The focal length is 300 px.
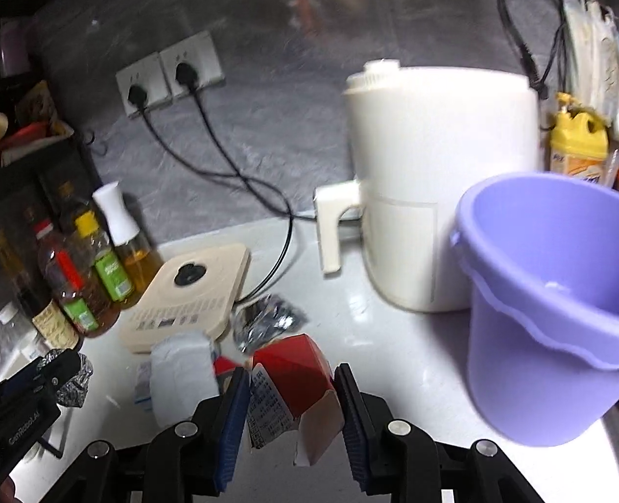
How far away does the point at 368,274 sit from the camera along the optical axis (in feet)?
1.348

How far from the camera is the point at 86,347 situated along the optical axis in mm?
384

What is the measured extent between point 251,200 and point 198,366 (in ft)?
0.985

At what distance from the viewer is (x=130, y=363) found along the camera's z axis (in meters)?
0.338

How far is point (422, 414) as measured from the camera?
0.219 m

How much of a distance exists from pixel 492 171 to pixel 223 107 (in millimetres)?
376

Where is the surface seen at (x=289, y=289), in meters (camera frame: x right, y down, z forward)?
(-0.027, 0.053, 0.416)

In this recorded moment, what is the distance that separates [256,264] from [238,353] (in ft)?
0.631

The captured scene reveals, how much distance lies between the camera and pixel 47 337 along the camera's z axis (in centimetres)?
33.2

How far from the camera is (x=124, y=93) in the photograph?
37.8 centimetres

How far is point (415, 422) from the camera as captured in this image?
21.4 cm

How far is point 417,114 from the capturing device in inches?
8.43

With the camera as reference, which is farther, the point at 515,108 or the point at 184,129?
the point at 184,129

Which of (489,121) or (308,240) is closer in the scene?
(489,121)

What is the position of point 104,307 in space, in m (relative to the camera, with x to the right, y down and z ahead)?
(-0.347, 0.084, 0.417)

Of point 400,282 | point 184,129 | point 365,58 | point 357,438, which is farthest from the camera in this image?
point 184,129

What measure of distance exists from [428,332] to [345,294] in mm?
122

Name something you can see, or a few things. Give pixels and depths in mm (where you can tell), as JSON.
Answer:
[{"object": "purple plastic bucket", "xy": [573, 302]}, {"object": "white tissue", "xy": [182, 371], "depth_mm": 264}]
